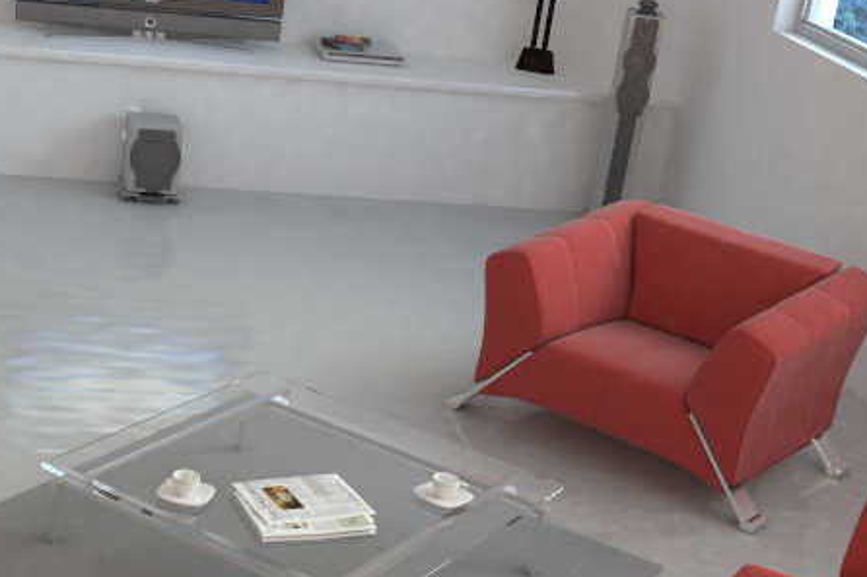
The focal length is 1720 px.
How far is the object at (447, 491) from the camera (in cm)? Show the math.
Edges: (414, 491), (472, 491)
True size ≈ 17.3 cm
Apparent size = 472 − 414 = 58 px
Distance = focal length × true size / apparent size = 1720 × 17.3 / 58 = 513.0 cm
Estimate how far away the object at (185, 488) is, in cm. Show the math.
Edges: (156, 489), (215, 490)
True size ≈ 17.0 cm
Apparent size = √((215 − 156)² + (490 − 489)²) = 59 px
Distance = focal length × true size / apparent size = 1720 × 17.0 / 59 = 495.6 cm
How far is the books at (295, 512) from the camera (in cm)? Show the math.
Edges: (244, 515), (367, 502)
True size ≈ 35.3 cm
Apparent size = √((367 − 244)² + (515 − 502)²) = 124 px
Distance = focal length × true size / apparent size = 1720 × 35.3 / 124 = 489.6 cm
